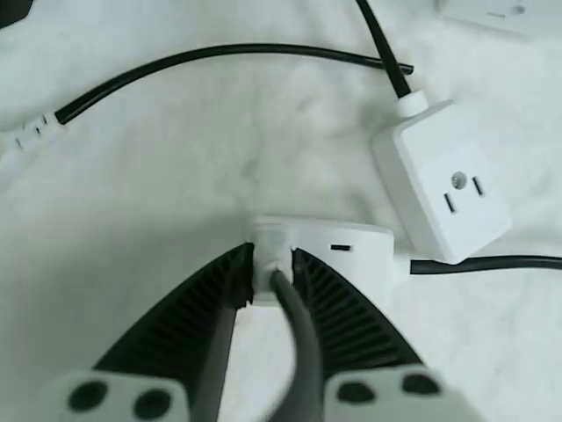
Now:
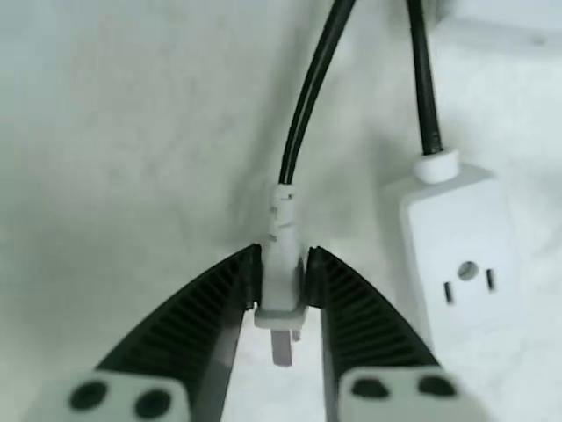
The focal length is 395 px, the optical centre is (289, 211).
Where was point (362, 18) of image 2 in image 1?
out of view
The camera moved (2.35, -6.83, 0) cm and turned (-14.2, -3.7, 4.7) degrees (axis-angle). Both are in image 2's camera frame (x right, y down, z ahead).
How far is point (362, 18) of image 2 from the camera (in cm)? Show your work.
In image 1: out of view, so can't triangulate
Depth by eye ~ 11.0 cm
